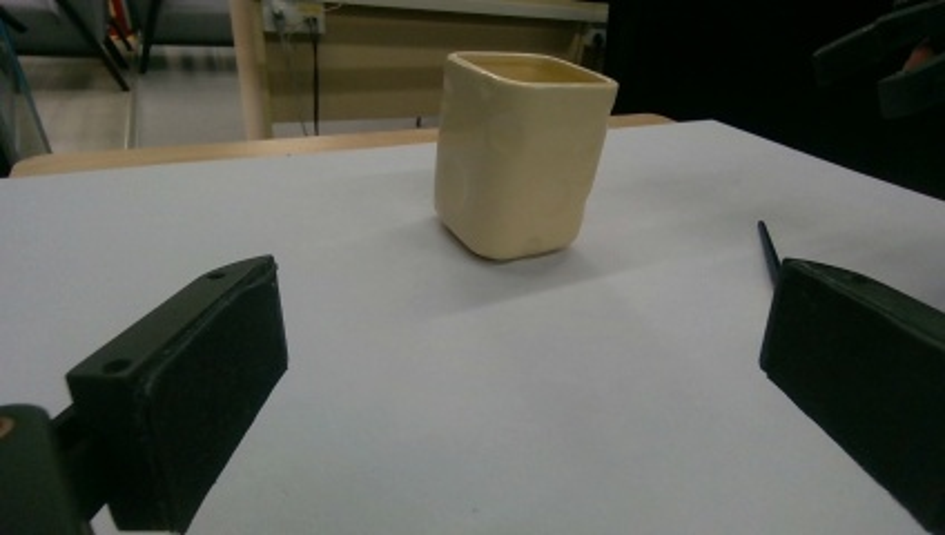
the cream square-sided cup z-depth: 0.25 m.
the cream square-sided cup grip opening: 0.10 m.
